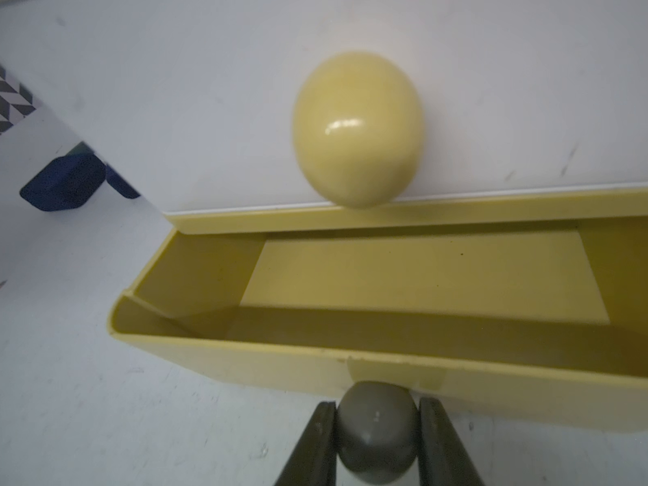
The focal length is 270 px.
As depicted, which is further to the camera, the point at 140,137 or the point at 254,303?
the point at 254,303

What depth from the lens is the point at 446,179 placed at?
0.238 feet

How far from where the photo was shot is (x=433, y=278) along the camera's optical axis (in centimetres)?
14.1

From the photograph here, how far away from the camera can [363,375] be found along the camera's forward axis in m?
0.085

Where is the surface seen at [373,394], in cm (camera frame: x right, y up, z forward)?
(1.6, -4.4, 8.1)

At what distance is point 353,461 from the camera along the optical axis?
7.5 cm

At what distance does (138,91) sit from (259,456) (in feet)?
0.450

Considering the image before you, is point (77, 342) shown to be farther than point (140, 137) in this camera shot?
Yes

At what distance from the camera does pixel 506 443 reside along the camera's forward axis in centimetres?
9.7

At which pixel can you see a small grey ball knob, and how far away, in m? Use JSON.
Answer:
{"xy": [374, 439], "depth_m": 0.073}

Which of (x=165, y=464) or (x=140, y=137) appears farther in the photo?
(x=165, y=464)

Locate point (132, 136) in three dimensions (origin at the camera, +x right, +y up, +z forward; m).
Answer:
(-0.055, 0.029, 0.089)

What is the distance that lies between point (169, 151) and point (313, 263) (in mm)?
96

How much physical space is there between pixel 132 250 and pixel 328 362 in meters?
0.228

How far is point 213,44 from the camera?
63 mm

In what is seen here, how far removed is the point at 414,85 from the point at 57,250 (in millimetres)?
336

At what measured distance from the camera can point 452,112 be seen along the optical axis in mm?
60

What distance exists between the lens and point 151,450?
0.478 feet
